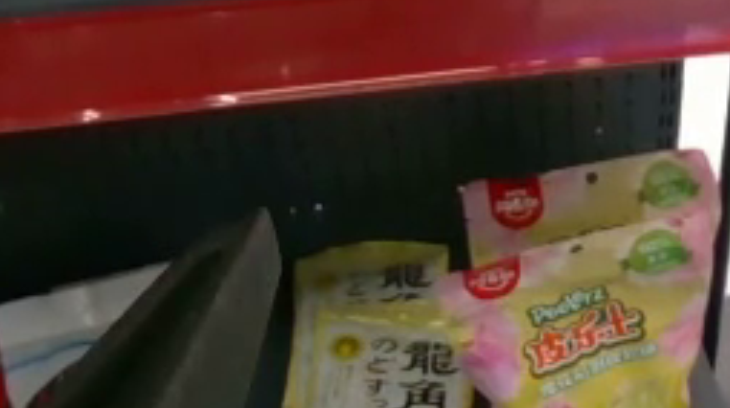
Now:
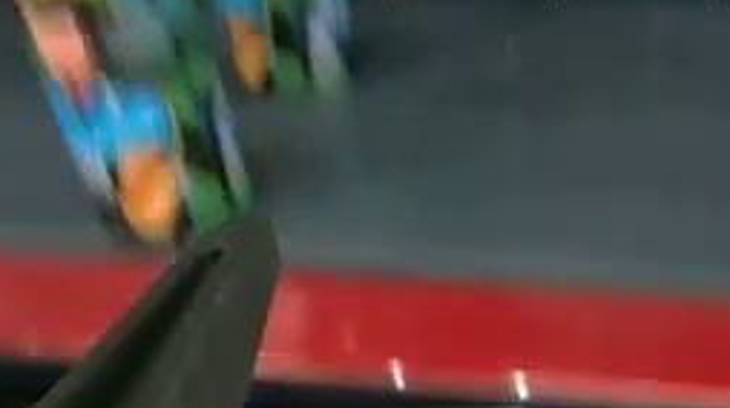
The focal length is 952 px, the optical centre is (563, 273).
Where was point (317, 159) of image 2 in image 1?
out of view
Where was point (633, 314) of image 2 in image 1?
[211, 14]
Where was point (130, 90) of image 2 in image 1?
out of view
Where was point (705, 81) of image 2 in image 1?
out of view
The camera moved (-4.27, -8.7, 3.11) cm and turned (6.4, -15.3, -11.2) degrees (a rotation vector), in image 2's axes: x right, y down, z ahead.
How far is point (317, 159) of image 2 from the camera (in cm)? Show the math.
Match in image 1: out of view, so can't triangulate
Depth ≈ 46.0 cm
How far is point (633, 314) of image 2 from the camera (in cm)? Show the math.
Match in image 1: (211, 14)
Lens distortion: small
With the camera's turn undone = (211, 14) rotated by (-6.4, 15.3, 11.2) degrees = (525, 101)
Shift in y = 101 − 314 = -213 px
Pixels from centre = 101 − 273 = -172 px
Depth = (focal length × move down − pixels from centre × move ahead) ÷ shift = (952 × (-8.7) − (-172) × 3.11) ÷ (-213) = (-8282.4 − (-534.92)) ÷ (-213) = -7747.48 ÷ (-213) = 36.4 cm
